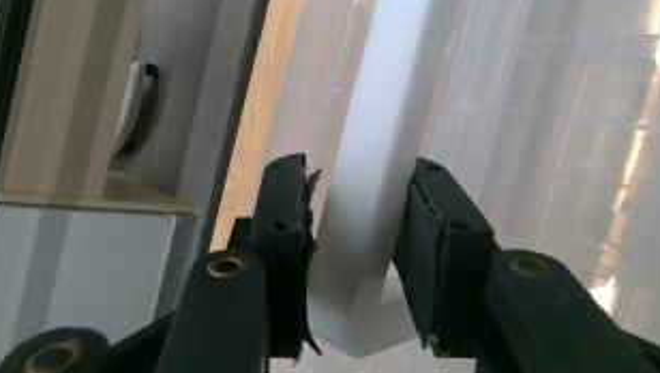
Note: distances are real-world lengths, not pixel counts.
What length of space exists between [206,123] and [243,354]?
1606 mm

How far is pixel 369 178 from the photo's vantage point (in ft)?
0.31

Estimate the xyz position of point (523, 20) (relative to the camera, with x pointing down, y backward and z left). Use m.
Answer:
(-0.106, -0.298, -0.123)

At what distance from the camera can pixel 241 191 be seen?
483 mm

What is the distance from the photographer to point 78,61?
1213 millimetres

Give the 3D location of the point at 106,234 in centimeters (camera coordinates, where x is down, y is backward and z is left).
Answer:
(14.4, -135.8, 66.9)

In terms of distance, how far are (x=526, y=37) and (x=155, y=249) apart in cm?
141.2

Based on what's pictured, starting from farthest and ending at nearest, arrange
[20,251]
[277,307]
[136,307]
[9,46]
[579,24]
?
1. [136,307]
2. [20,251]
3. [9,46]
4. [579,24]
5. [277,307]

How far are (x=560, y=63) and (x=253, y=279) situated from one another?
275 mm

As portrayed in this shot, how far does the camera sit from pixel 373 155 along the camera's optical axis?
94mm

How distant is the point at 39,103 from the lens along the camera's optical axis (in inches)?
46.17

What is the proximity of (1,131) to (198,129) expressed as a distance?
788 mm

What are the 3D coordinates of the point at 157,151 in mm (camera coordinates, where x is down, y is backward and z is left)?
(-138, -1781, 676)

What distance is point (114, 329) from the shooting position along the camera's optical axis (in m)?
1.45

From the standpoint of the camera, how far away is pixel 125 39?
50.75 inches

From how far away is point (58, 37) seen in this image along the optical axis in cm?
116.6

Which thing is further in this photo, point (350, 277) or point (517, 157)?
point (517, 157)

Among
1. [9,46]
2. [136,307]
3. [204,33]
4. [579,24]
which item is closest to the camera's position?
[579,24]

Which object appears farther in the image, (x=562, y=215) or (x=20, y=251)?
(x=20, y=251)

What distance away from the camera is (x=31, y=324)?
1.26 m

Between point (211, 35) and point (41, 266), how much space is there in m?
0.93

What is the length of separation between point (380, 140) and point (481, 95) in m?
0.25
